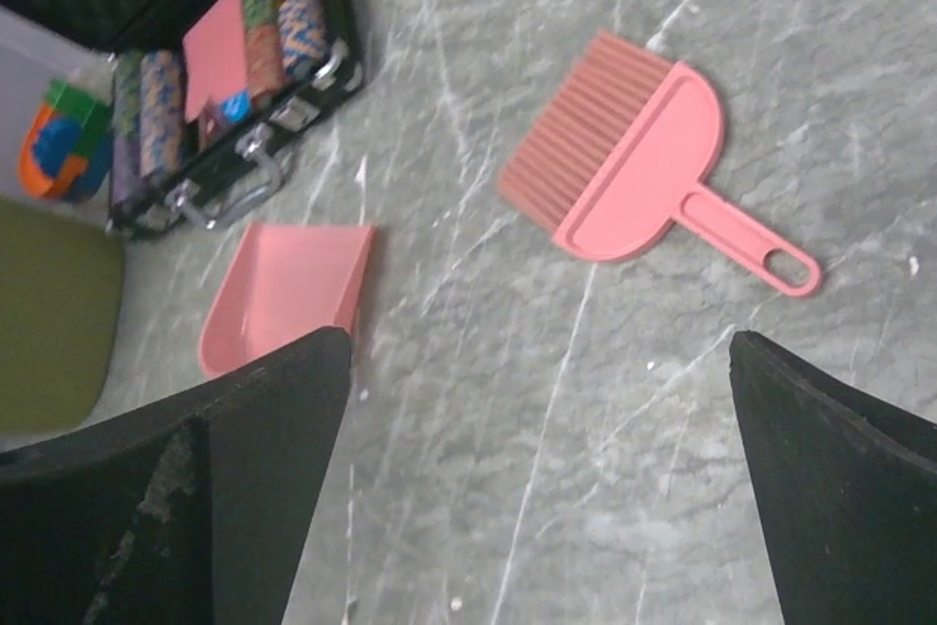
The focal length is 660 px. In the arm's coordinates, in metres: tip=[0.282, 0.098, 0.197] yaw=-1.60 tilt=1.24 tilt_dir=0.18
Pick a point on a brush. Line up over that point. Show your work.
Brush: at (604, 172)
Spot straight below the gripper: (760, 406)
Offset right in the picture ≈ -0.071 m
Offset up in the picture ≈ 0.129 m
Picture right, in the arm's axes = (cos(yaw), sin(yaw)) = (cos(-1.60), sin(-1.60)) = (-0.029, -1.000)
Picture up, in the arm's axes = (-sin(yaw), cos(yaw)) = (1.000, -0.029)
Move = offset right * picture right + offset up * picture up = -0.071 * (-0.029, -1.000) + 0.129 * (1.000, -0.029) = (0.131, 0.067) m
Target = tip + move = (0.282, 0.098) + (0.131, 0.067) = (0.413, 0.165) m
Distance to move = sqrt(0.131^2 + 0.067^2) = 0.147 m
Already lined up (within 0.02 m)? 0.147 >= 0.02, so no
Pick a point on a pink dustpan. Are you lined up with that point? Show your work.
Pink dustpan: at (294, 277)
Spot straight below the gripper: (760, 406)
Offset right in the picture ≈ -0.336 m
Offset up in the picture ≈ 0.108 m
Picture right, in the arm's axes = (cos(yaw), sin(yaw)) = (cos(-1.60), sin(-1.60)) = (-0.029, -1.000)
Picture up, in the arm's axes = (-sin(yaw), cos(yaw)) = (1.000, -0.029)
Move = offset right * picture right + offset up * picture up = -0.336 * (-0.029, -1.000) + 0.108 * (1.000, -0.029) = (0.118, 0.333) m
Target = tip + move = (0.282, 0.098) + (0.118, 0.333) = (0.400, 0.431) m
Distance to move = sqrt(0.118^2 + 0.333^2) = 0.353 m
Lined up (within 0.02 m)? 0.353 >= 0.02, so no
